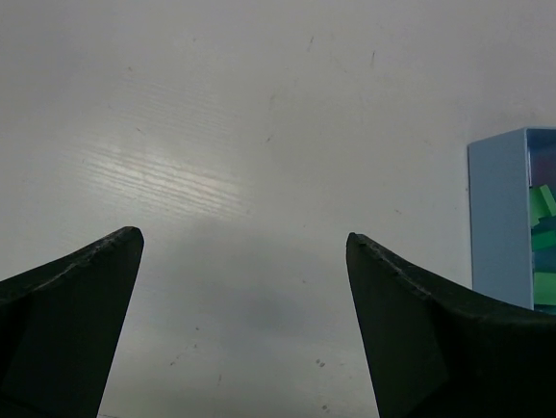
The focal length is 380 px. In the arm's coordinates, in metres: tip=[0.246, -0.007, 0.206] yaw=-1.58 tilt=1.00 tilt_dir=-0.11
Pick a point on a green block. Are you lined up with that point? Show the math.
Green block: pixel (546, 283)
Spot straight below the gripper: (216, 236)
Gap right in the image ≈ 0.300 m
Gap up in the image ≈ -0.041 m
Image right, in the arm's axes = (cos(yaw), sin(yaw)) = (cos(-1.58), sin(-1.58)) = (-0.009, -1.000)
Image up, in the arm's axes = (-sin(yaw), cos(yaw)) = (1.000, -0.009)
Move = gap right * image right + gap up * image up = 0.300 * (-0.009, -1.000) + (-0.041) * (1.000, -0.009) = (-0.044, -0.300) m
Goal = tip + move = (0.246, -0.007) + (-0.044, -0.300) = (0.202, -0.307) m
Length of the move = sqrt((-0.044)^2 + (-0.300)^2) = 0.303 m
Lined up (within 0.02 m)? 0.303 >= 0.02, so no
